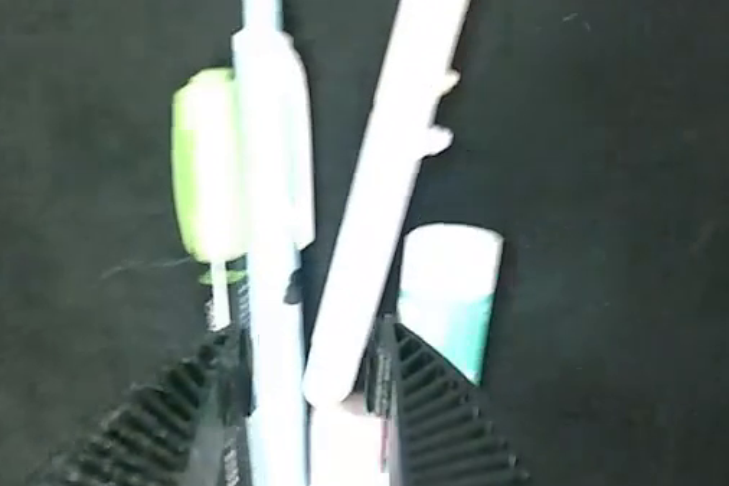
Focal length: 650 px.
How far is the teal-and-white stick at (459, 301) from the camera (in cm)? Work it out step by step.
True size ≈ 2.1 cm
Edges: (400, 292), (491, 307)
Size in the image = sqrt((491 - 400)^2 + (307 - 292)^2) = 92 px
Depth = focal length * true size / size in the image = 650 * 2.1 / 92 = 14.8 cm
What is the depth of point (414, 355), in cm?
11.8
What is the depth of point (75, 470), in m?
0.09
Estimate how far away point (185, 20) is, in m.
0.15
